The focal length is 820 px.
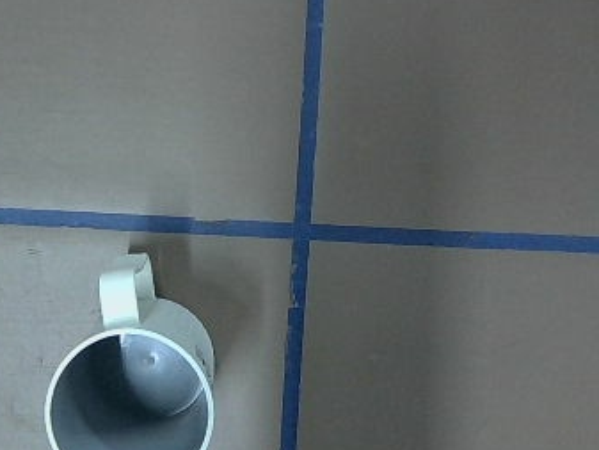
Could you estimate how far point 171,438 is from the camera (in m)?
0.459

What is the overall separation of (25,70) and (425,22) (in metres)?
0.235

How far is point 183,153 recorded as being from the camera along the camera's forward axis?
0.482m

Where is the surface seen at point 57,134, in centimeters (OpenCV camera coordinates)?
(-14.2, -5.3, 47.4)

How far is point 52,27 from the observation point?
1.532 feet

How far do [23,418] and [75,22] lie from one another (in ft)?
0.786

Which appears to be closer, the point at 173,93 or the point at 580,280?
the point at 173,93

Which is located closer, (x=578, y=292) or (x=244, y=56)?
(x=244, y=56)

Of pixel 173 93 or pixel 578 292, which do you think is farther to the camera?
pixel 578 292

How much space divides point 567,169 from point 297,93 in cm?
16.6

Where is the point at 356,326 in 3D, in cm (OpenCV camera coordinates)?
(3.4, 6.1, 50.2)

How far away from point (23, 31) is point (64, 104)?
4.8cm

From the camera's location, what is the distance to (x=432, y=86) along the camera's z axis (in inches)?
19.24

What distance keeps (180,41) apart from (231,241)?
0.397 ft

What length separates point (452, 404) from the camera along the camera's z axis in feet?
1.679

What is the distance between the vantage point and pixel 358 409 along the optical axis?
50.8cm

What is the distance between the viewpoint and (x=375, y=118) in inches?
19.22

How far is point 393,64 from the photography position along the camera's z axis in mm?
485

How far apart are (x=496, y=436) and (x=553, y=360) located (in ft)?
0.189

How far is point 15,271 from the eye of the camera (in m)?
0.482

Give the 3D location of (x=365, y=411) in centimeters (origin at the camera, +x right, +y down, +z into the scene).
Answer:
(3.9, 11.3, 50.8)
